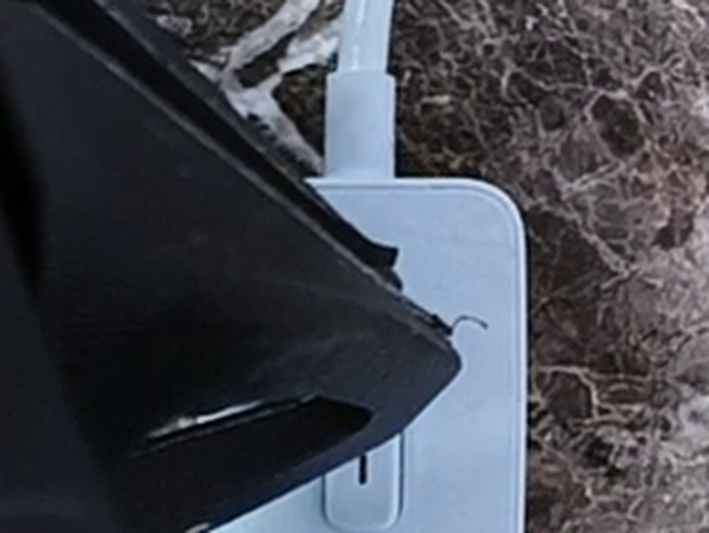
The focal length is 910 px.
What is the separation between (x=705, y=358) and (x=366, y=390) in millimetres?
87

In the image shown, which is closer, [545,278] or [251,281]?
[251,281]

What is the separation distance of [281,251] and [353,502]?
0.07 meters

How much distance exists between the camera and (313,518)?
11.7cm

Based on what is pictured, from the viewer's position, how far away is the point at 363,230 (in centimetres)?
12.0

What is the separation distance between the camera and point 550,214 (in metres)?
0.15

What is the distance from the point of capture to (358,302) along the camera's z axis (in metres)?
0.07

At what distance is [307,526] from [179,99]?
0.217 feet

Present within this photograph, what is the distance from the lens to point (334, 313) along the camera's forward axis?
0.210ft

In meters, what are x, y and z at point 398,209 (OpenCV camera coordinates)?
(0.006, -0.008, 0.120)

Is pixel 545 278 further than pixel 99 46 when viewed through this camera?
Yes

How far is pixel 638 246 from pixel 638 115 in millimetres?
22

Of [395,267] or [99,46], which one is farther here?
[395,267]

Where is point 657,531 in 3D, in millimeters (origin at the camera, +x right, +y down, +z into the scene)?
(53, 46, 149)

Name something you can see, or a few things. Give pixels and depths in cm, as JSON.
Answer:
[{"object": "pale blue power strip", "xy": [478, 435], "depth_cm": 11.8}]

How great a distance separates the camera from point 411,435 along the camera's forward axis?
4.64 inches

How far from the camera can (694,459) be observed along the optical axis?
14.9 cm

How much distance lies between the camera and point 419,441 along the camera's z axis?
118 millimetres
